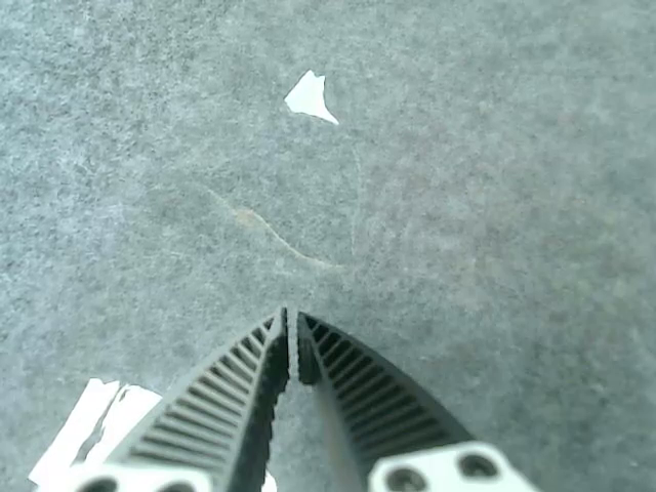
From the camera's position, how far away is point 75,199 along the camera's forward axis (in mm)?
157

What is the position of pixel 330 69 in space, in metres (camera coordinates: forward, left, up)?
(0.165, -0.002, 0.064)

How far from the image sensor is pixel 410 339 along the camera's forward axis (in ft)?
0.471

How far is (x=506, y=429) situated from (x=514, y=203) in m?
0.070

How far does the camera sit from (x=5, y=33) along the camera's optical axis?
174mm

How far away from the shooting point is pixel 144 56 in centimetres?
16.9

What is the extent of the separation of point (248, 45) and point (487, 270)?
4.51 inches

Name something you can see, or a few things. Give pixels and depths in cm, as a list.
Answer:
- small white scrap (310, 97): 16.3 cm

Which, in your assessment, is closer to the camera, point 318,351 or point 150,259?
point 318,351

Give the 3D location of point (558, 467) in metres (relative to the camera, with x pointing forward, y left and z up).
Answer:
(0.134, -0.067, -0.063)

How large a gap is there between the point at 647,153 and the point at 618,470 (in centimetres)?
10.1

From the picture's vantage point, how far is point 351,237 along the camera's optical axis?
15.2cm

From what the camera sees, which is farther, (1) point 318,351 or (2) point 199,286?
(2) point 199,286

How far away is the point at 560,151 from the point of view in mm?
155

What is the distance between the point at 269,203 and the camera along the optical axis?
0.510 feet

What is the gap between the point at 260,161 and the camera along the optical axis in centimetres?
15.8

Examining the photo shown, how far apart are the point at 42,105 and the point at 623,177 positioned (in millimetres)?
201
